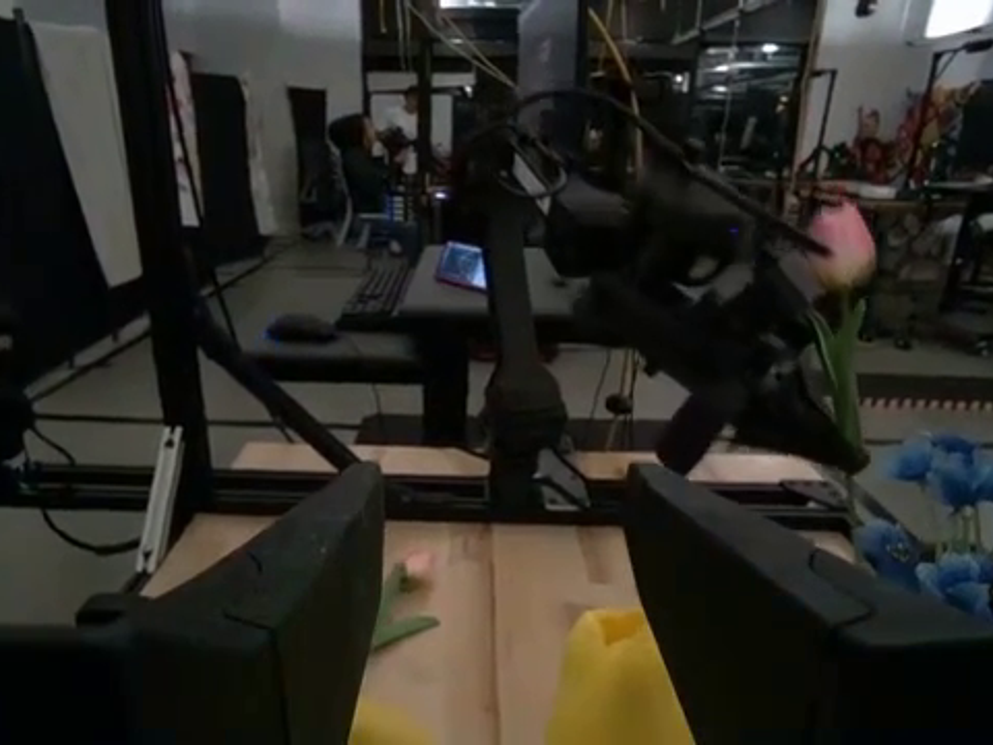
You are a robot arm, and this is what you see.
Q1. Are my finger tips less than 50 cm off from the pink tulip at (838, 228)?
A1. Yes

